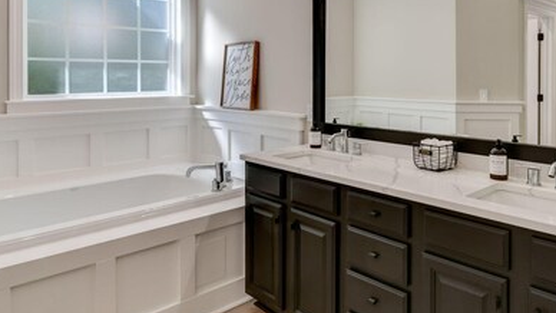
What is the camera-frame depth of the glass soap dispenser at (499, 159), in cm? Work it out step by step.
Edges: (498, 139), (499, 180)
Physical span parallel to the image plane ≈ 17.8 cm
Span in pixels = √((499 - 498)² + (180 - 139)²) = 41 px
Focal length ≈ 450 px
Distance from the camera = focal length × physical span / span in pixels = 450 × 17.8 / 41 = 195.4 cm
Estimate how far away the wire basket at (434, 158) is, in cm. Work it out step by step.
Edges: (412, 158), (457, 156)
Physical span parallel to the image plane ≈ 21.2 cm
Span in pixels = √((457 - 412)² + (158 - 156)²) = 45 px
Distance from the camera = focal length × physical span / span in pixels = 450 × 21.2 / 45 = 212.0 cm
